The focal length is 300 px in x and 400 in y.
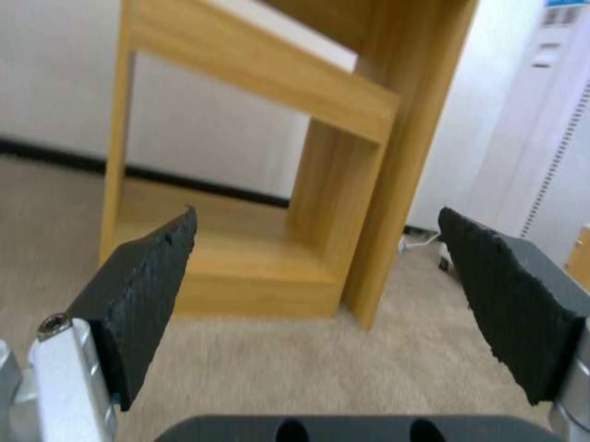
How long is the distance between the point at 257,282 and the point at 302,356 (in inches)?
6.72

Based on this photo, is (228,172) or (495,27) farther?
(495,27)

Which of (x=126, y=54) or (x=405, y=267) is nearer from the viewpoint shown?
(x=126, y=54)

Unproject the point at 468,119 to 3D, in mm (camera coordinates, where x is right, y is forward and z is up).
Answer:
(1015, 1738, 443)

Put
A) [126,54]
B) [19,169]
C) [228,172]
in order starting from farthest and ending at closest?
1. [228,172]
2. [19,169]
3. [126,54]

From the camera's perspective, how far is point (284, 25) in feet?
3.796

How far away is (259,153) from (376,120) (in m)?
0.687

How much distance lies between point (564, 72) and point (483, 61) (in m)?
0.581

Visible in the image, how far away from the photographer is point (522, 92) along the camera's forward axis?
4.145 feet

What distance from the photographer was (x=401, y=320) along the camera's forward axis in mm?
1012

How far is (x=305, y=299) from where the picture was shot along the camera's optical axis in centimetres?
80.5

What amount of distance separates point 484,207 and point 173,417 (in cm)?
143.7

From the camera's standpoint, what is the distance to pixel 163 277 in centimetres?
9.5

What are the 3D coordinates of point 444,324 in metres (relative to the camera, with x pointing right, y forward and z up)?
(0.555, 1.104, -0.291)

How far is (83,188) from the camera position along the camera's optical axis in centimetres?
96.9

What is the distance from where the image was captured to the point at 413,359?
0.854 m

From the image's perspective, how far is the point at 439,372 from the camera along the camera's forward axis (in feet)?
2.772

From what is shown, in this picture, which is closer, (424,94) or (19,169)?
(424,94)

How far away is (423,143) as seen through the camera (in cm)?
72.8

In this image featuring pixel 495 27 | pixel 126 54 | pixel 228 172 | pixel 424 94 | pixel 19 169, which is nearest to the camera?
pixel 126 54

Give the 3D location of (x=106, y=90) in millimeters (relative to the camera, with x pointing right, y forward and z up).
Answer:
(-656, 1030, 338)

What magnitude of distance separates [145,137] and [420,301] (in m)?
1.165

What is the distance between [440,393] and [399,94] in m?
0.602
